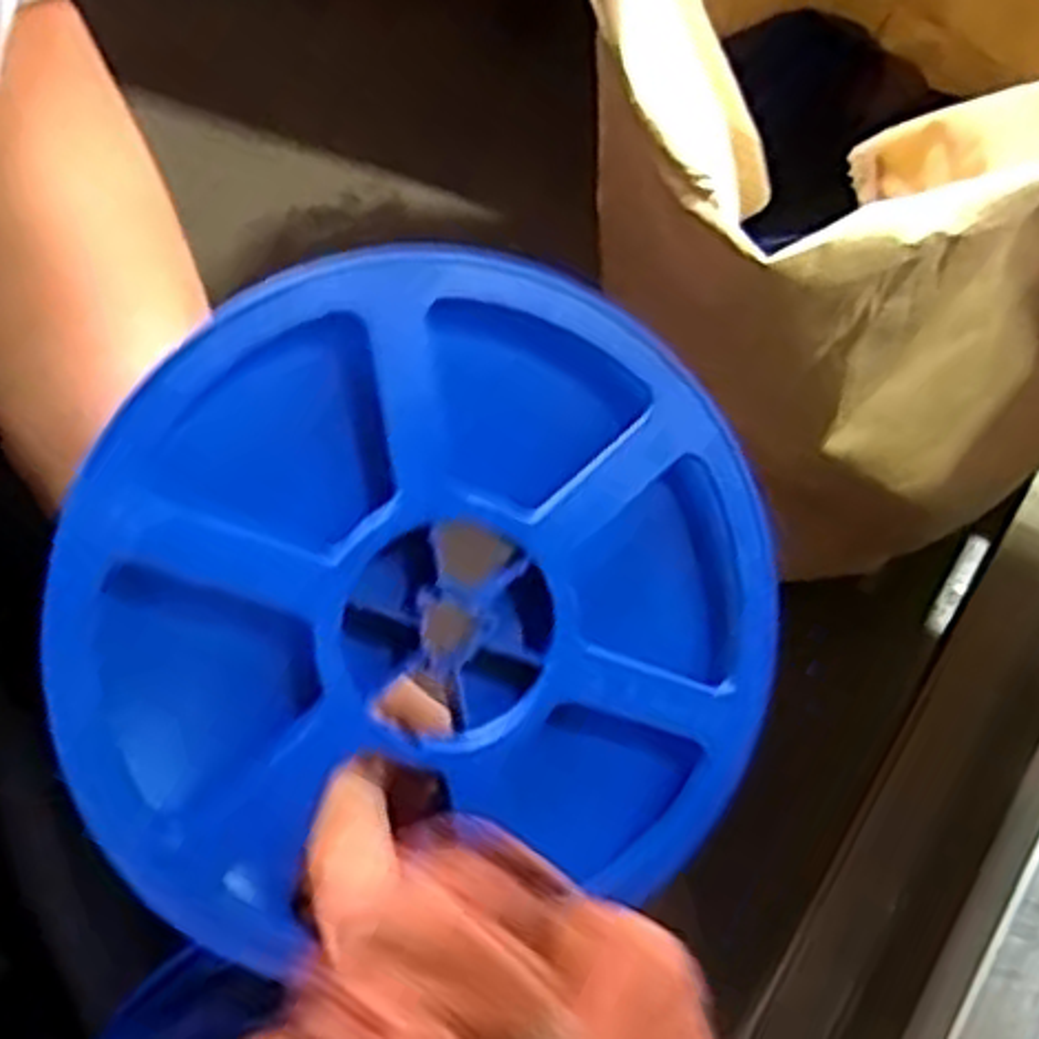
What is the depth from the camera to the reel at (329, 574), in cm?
31.9
